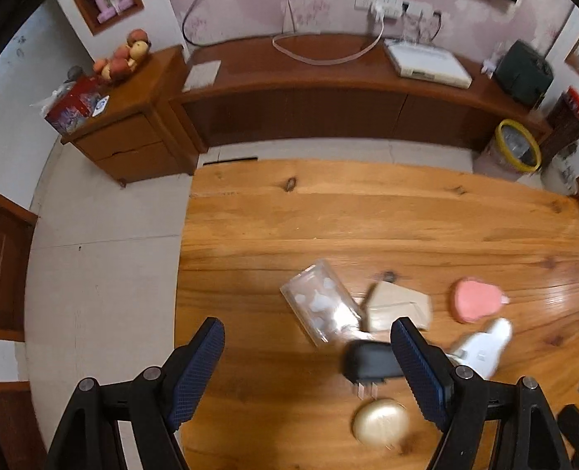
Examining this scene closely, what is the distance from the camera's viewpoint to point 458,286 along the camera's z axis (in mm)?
200

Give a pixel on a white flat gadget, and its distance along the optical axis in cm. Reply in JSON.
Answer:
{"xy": [484, 349], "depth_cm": 17.0}

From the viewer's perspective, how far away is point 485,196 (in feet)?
0.792

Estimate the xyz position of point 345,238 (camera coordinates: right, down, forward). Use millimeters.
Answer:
(53, 3, 236)

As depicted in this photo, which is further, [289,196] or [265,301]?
[289,196]

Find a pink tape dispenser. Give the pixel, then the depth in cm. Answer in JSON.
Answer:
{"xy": [475, 300], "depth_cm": 19.1}

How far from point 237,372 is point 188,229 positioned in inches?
5.92

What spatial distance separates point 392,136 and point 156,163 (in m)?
1.015

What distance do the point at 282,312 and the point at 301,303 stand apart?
0.062 ft

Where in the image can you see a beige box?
(399, 312)

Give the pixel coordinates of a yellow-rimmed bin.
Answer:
(515, 144)

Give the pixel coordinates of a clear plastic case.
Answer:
(320, 305)

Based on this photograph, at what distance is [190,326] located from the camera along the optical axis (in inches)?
8.57

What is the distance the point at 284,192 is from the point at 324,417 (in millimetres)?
220

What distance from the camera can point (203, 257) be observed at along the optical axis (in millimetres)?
239

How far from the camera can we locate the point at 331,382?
19.4 cm

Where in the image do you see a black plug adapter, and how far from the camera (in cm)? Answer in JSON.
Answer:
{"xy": [368, 363], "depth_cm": 17.5}

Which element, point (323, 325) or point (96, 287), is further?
point (96, 287)

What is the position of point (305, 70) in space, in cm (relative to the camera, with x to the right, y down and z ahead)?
(4.4, -56.2, 73.3)

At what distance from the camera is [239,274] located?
231mm

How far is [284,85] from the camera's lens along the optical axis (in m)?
0.739

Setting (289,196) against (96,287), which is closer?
(289,196)

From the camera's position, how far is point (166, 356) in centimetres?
80.4
